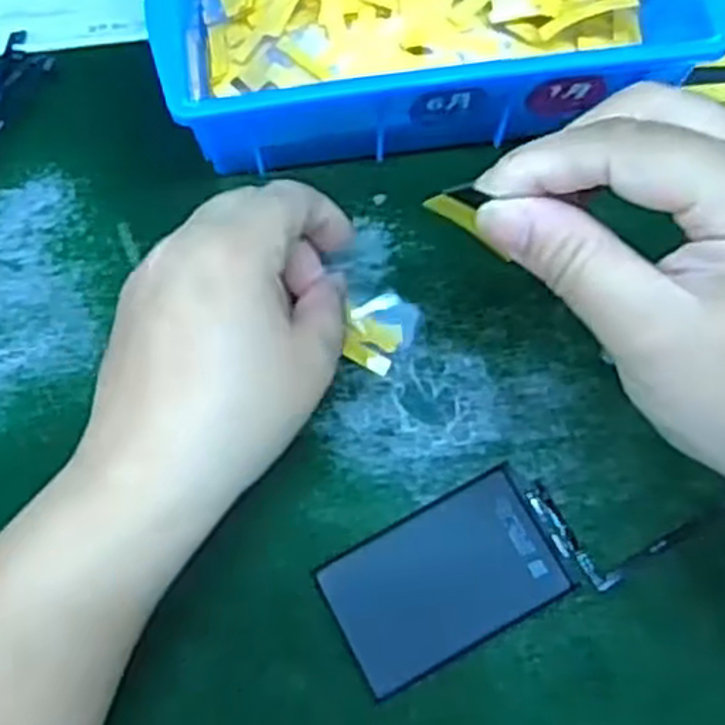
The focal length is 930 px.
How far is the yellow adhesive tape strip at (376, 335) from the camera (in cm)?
35.0
